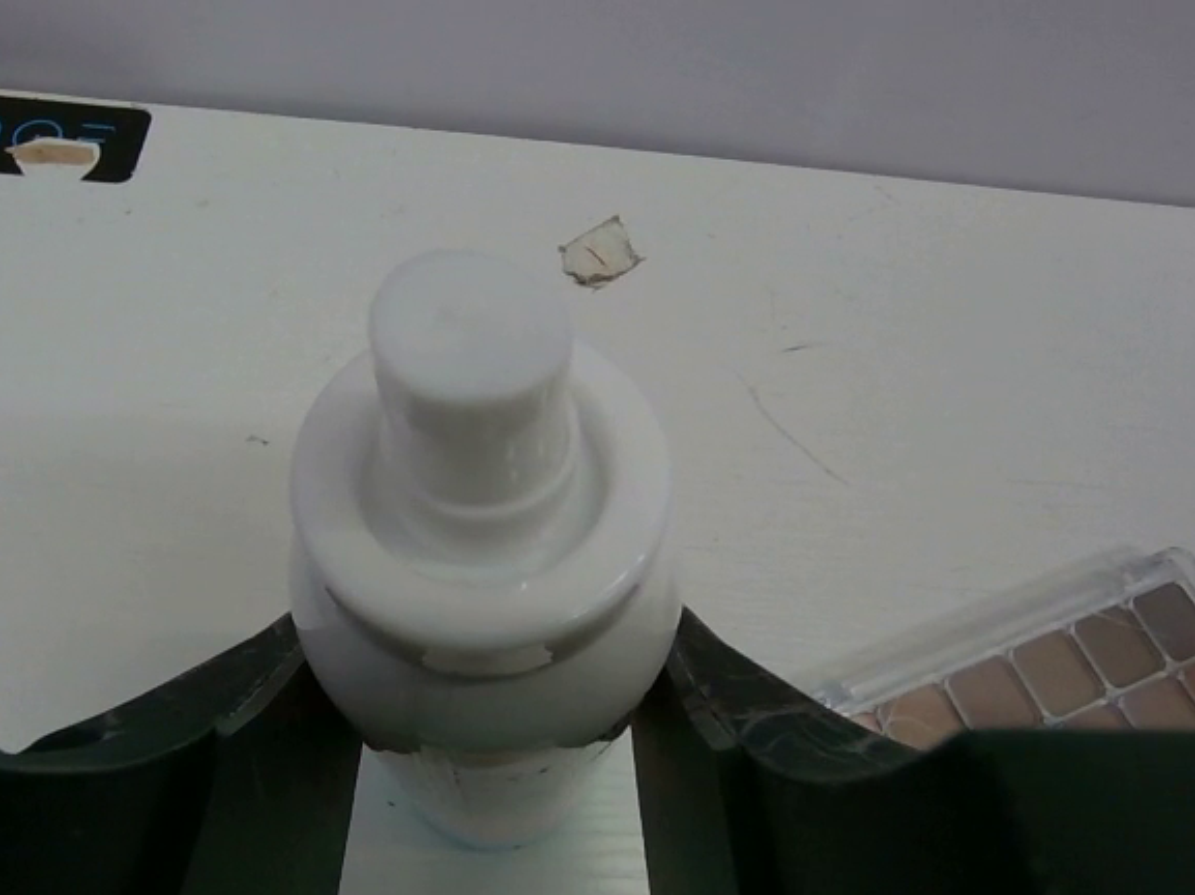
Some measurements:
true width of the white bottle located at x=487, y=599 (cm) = 4.9
